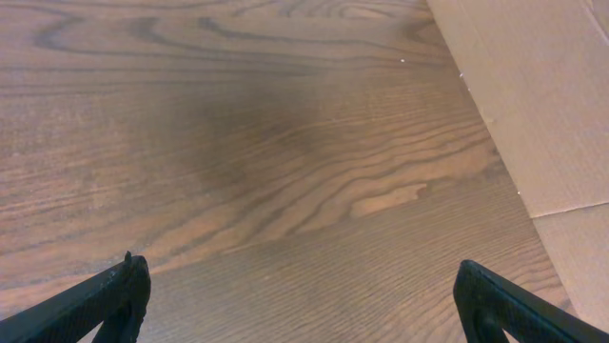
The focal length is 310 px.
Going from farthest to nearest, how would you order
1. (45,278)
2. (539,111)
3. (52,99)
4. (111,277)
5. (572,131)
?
(539,111) → (572,131) → (52,99) → (45,278) → (111,277)

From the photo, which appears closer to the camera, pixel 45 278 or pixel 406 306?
pixel 45 278

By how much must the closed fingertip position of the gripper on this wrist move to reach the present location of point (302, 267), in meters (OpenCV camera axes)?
(0.001, 0.066, 0.226)

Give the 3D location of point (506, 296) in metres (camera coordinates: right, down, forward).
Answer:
(0.049, 0.030, 0.073)

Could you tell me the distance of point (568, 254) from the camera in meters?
0.42

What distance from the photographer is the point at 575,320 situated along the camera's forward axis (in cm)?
6.1

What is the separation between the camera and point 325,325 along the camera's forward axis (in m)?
0.31

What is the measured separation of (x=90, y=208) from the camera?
0.919 ft

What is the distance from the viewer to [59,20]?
32.8cm

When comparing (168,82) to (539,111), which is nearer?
(168,82)

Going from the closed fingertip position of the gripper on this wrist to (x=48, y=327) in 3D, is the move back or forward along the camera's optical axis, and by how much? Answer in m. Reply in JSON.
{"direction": "back", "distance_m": 0.036}

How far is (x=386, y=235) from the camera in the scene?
36.3 cm

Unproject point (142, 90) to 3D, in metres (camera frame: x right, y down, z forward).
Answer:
(-0.172, -0.085, 0.332)

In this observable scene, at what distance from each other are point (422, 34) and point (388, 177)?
27.9cm

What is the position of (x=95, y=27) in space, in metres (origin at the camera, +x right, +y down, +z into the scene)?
(-0.228, -0.158, 0.338)

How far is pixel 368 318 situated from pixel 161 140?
0.29 meters

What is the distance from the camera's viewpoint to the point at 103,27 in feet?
1.12

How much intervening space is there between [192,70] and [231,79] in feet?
0.15

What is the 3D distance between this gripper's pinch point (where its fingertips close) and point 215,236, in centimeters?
22.8

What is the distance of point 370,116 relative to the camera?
0.42m

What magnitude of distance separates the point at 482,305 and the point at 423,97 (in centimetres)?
42.8

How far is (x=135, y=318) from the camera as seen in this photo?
88 millimetres

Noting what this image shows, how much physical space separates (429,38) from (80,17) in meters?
0.49

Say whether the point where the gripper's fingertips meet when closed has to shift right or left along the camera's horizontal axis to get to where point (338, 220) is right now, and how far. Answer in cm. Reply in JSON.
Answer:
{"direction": "right", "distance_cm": 4.2}

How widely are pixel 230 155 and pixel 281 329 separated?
0.600 ft

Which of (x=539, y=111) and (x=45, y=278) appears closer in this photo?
(x=45, y=278)

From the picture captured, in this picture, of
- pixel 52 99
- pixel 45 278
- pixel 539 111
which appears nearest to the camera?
pixel 45 278
